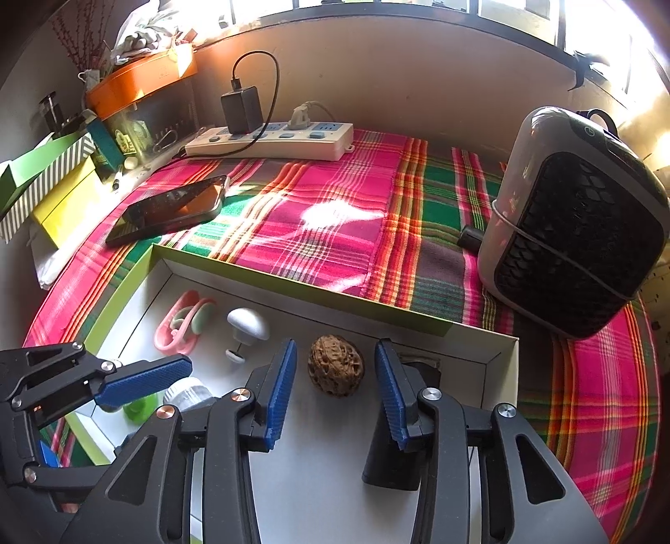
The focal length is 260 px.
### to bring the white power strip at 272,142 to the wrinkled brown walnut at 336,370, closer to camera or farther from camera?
closer

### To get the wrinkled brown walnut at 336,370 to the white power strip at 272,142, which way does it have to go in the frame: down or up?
up

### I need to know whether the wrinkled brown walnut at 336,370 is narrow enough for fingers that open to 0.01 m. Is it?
no

